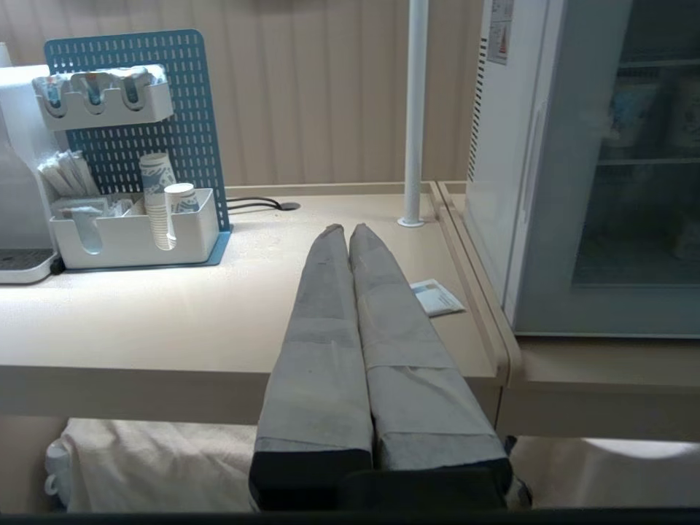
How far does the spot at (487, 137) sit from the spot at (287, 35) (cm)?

About 54.9 cm.

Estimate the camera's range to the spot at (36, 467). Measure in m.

It's roughly 0.856 m from the lens.

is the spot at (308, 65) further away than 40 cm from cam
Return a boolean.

True

